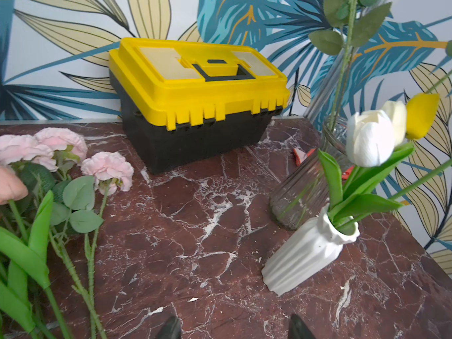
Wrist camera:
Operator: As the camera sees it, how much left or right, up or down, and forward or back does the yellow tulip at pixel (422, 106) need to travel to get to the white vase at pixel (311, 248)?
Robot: Left 0.089 m, down 0.150 m, forward 0.066 m
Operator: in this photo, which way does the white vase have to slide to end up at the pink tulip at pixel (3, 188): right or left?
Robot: Left
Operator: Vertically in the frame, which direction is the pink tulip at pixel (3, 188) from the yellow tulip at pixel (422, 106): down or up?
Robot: Down
